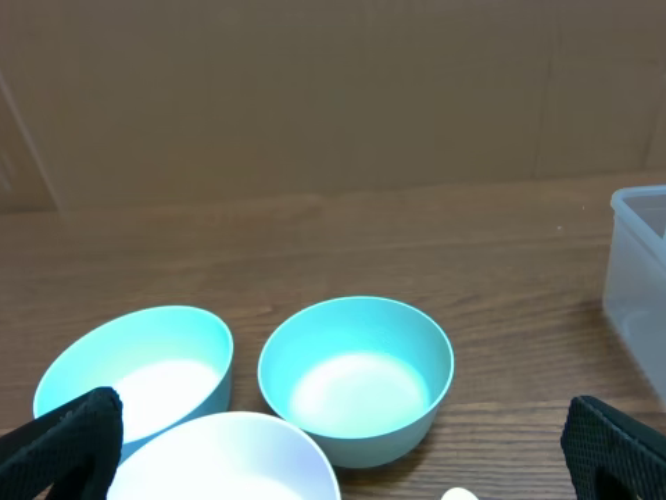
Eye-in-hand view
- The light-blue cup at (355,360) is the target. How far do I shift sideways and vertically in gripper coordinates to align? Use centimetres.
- Move the gripper 0.6 cm right and 14.6 cm down.
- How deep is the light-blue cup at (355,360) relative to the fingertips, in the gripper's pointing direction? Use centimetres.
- 19.2 cm more.
